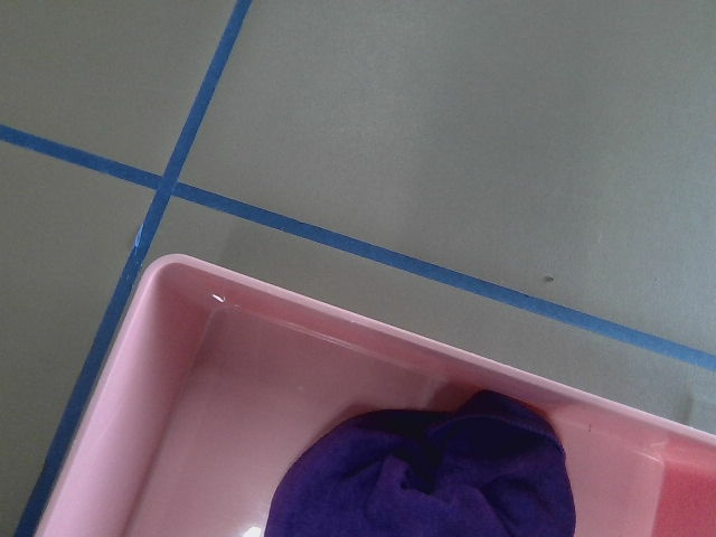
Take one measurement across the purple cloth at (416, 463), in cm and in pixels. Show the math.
Actual size ≈ 16.1 cm
Edges: (294, 463), (564, 463)
Size in the image = 564 - 294 = 270 px
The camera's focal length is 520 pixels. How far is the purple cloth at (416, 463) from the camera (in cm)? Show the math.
Depth = focal length * actual size / size in the image = 520 * 16.1 / 270 = 31.0 cm
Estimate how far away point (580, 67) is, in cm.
37.9
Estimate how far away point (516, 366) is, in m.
0.337
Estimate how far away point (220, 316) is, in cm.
32.7
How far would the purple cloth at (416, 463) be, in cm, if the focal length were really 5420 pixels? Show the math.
Depth = focal length * actual size / size in the image = 5420 * 16.1 / 270 = 323.2 cm
